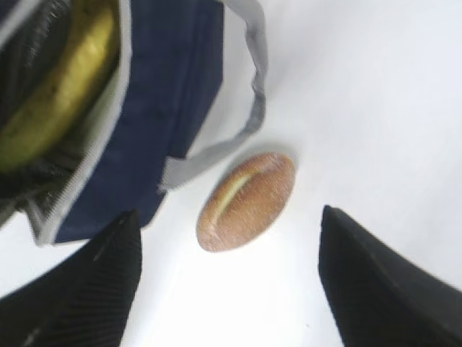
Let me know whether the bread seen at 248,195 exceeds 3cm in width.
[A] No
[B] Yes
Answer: B
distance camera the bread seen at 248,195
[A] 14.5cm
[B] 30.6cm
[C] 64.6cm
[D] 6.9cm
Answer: B
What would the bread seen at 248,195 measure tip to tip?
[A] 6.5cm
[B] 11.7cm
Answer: B
